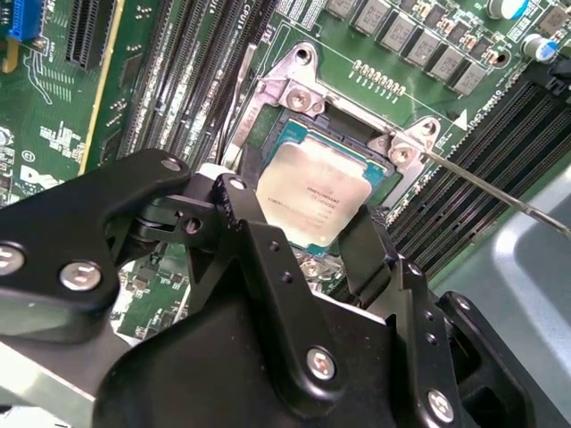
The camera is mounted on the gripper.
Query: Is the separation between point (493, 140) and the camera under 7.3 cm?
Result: no
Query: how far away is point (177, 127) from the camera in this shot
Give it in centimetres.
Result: 13.6
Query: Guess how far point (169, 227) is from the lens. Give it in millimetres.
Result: 103
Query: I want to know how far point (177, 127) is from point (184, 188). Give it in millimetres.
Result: 42
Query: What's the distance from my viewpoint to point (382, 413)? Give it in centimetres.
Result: 6.7
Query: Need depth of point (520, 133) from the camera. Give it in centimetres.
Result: 13.5
